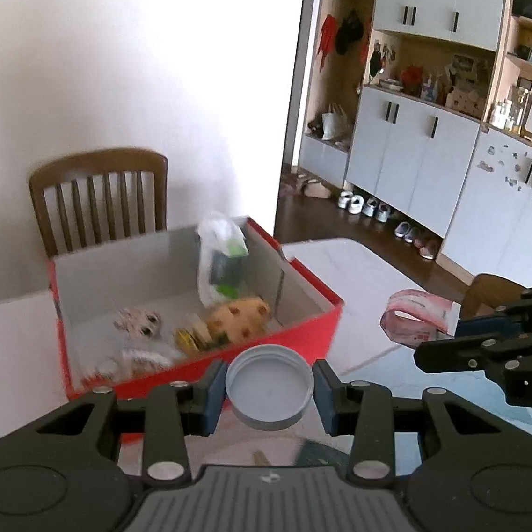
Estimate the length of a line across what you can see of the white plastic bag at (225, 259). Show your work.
True size ~ 5.6 cm
Opposite edges: (199, 260), (243, 259)
Size in pixels = sqrt((243 - 199)**2 + (260 - 259)**2) = 44 px
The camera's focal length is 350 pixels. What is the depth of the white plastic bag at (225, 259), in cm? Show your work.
Depth = focal length * true size / size in pixels = 350 * 5.6 / 44 = 44.5 cm
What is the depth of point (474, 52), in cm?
154.7
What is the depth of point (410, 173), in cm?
213.2
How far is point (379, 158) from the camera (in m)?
2.321
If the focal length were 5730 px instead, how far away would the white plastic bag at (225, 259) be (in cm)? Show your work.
Depth = focal length * true size / size in pixels = 5730 * 5.6 / 44 = 729.3 cm
